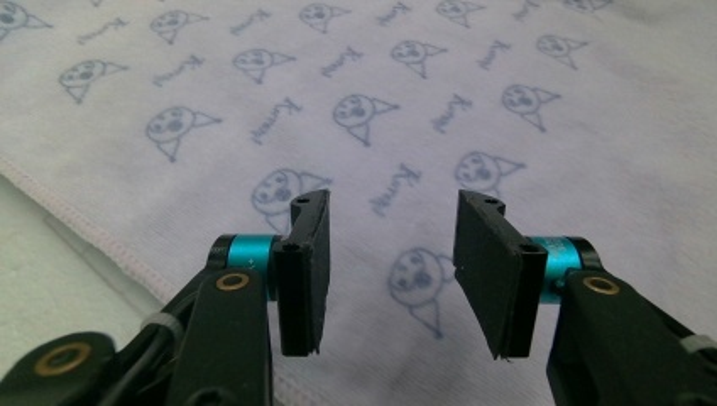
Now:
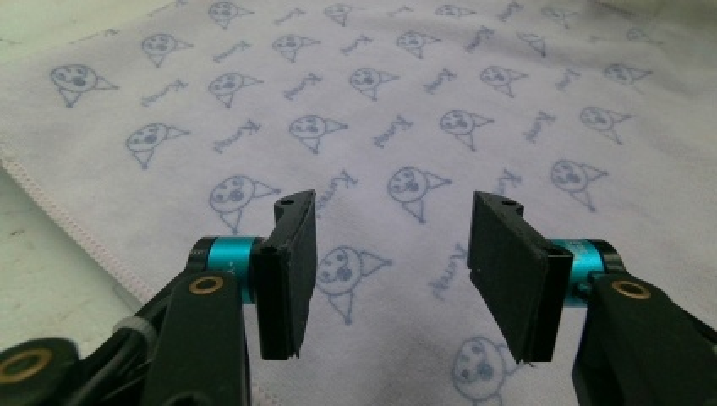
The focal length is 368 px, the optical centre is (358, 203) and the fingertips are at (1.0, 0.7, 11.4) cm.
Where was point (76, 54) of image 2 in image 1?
out of view
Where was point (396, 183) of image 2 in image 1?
[342, 110]
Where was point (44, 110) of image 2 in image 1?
out of view
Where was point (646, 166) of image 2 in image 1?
[600, 89]
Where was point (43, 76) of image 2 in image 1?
out of view
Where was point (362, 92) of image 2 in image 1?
[312, 26]
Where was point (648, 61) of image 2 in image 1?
out of view
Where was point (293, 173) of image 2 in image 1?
[235, 103]
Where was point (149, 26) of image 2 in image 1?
out of view
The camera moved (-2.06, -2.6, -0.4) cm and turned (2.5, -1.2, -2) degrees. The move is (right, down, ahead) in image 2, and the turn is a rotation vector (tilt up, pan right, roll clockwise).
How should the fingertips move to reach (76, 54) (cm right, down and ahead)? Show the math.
Same point in image 1: out of view, so can't triangulate
Depth ≈ 20.2 cm
Right of the camera = (x − centre x) × depth ÷ focal length = (76 − 358) × 20.2 ÷ 368 = -15.5 cm
Down from the camera = (y − centre y) × depth ÷ focal length = (54 − 203) × 20.2 ÷ 368 = -8.2 cm
From the fingertips = (right, down, depth) − fingertips = (-15.5, -8.2, 20.2) − (1.0, 0.7, 11.4) = (-16.5, -8.9, 8.8) cm
Between the fingers? no
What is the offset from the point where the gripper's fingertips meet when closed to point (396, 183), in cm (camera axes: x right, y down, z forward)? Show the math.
Same point in image 1: (342, 110)
Lens distortion: small
Without the rotation = (342, 110) rotated by (-2.5, 1.2, 2) degrees = (353, 127)
Parallax in y = 127 − 183 = -56 px
Pixels from centre = 127 − 203 = -76 px
Depth = (focal length × move down − pixels from centre × move ahead) ÷ parallax = (368 × (-2.6) − (-76) × (-0.4)) ÷ (-56) = (-956.8 − 30.4) ÷ (-56) = -987.2 ÷ (-56) = 17.6 cm
Right of the camera = (x − centre x) × depth ÷ focal length = (396 − 358) × 17.6 ÷ 368 = 1.8 cm
Down from the camera = (y − centre y) × depth ÷ focal length = (183 − 203) × 17.6 ÷ 368 = -1.0 cm
From the fingertips = (right, down, depth) − fingertips = (1.8, -1.0, 17.6) − (1.0, 0.7, 11.4) = (0.8, -1.7, 6.2) cm
Between the fingers? no
